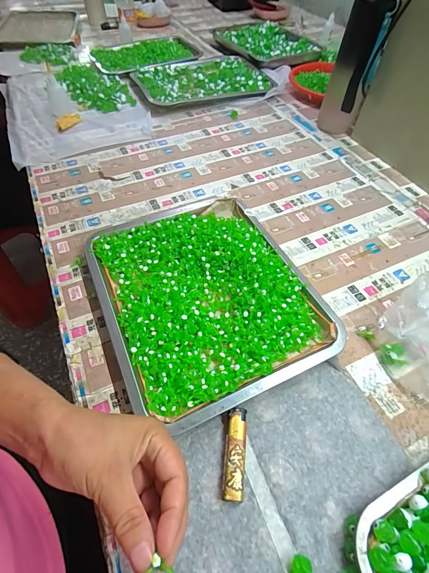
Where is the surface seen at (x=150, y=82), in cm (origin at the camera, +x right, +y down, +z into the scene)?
(-17.6, -55.9, 82.4)

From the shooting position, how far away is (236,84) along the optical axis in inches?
31.40

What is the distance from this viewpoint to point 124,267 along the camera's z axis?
0.424m

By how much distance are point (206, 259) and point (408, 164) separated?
0.602 metres

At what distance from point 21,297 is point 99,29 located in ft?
3.823

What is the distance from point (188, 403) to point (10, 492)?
0.679 feet

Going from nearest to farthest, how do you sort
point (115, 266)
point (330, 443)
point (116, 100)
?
1. point (330, 443)
2. point (115, 266)
3. point (116, 100)

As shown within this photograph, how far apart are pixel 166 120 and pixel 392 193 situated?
531 millimetres

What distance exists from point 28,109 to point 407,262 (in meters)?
0.928

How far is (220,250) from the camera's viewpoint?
0.422 metres

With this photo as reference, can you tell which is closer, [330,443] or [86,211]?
[330,443]

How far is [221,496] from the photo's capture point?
27.9cm

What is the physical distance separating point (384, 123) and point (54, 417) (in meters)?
0.804

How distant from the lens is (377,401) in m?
0.337

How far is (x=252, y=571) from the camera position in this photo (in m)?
0.252

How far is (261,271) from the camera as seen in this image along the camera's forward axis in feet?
1.328

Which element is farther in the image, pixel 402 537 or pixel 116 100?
pixel 116 100

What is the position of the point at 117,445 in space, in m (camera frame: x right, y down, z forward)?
(-0.071, 0.116, 0.219)

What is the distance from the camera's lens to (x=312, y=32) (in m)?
1.172

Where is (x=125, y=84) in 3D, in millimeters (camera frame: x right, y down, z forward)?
(-252, -569, 847)

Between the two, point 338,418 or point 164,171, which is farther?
point 164,171

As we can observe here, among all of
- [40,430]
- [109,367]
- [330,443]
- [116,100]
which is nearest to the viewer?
[40,430]

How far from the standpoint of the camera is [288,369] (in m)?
0.332
